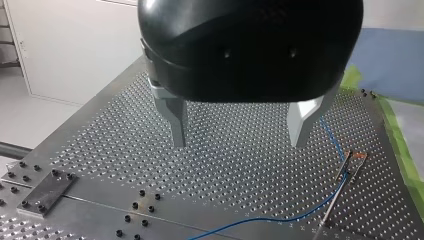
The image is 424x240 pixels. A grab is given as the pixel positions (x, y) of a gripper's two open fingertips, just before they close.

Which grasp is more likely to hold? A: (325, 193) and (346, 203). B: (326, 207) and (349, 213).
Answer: A

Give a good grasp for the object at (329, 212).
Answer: [[327, 194], [343, 203]]

